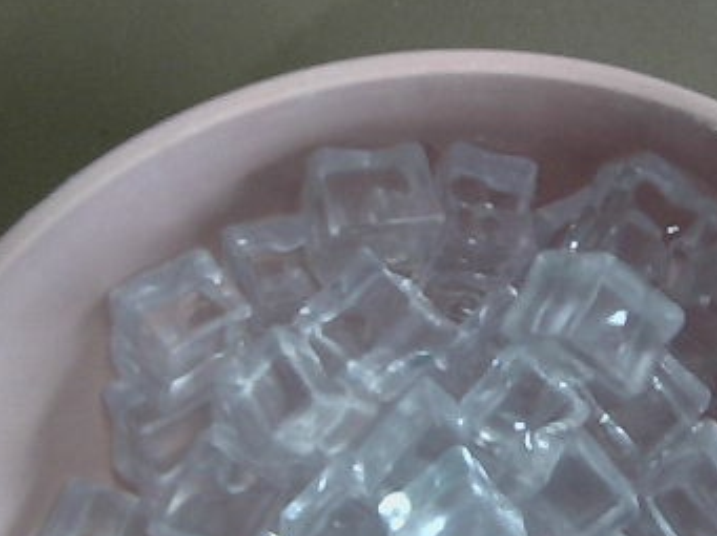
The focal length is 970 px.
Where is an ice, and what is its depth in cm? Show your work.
Pixel: (373, 202)
Endpoints: (308, 214), (440, 207)
Apparent size = √((440 - 308)² + (214 - 207)²) = 132 px
True size ≈ 2.7 cm
Depth = focal length × true size / apparent size = 970 × 2.7 / 132 = 19.8 cm
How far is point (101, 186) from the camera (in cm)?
14.6
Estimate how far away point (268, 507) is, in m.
0.197
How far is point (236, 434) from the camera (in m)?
0.199
